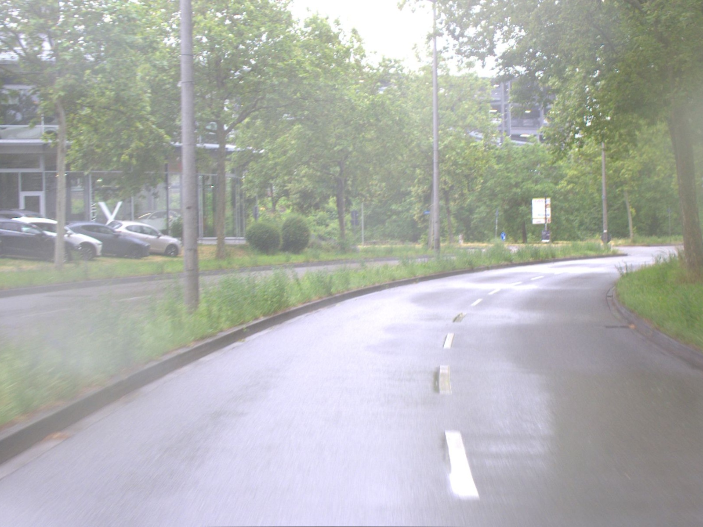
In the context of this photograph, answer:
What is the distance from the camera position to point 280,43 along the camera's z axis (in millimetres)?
55497

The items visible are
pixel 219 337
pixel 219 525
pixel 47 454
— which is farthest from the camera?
pixel 219 337

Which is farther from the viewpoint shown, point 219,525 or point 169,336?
point 169,336

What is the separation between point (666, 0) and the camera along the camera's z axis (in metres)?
36.6

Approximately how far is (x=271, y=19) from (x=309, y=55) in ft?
6.52

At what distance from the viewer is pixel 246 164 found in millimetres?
73445

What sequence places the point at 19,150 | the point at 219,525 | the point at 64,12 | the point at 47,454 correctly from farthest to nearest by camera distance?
the point at 19,150 > the point at 64,12 > the point at 47,454 > the point at 219,525

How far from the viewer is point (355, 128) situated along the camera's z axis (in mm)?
68957

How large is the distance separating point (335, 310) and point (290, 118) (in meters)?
34.0

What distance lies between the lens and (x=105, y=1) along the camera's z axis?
141 feet

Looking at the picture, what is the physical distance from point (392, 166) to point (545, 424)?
6509 cm

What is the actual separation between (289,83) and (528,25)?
643 inches

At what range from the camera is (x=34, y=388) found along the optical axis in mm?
11241

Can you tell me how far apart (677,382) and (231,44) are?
1572 inches

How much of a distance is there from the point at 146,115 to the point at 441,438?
36.9m

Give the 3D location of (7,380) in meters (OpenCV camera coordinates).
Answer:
(-2.58, 0.87, 11.24)

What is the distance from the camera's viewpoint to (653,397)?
14.5m

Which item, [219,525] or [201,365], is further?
[201,365]

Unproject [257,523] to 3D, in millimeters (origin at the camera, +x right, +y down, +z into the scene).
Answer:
(-502, 1375, 8018)

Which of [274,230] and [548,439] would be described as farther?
[274,230]

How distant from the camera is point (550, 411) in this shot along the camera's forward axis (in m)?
13.4

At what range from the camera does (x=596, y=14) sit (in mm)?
41993

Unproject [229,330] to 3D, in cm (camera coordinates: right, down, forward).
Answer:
(-165, 90, 2034)
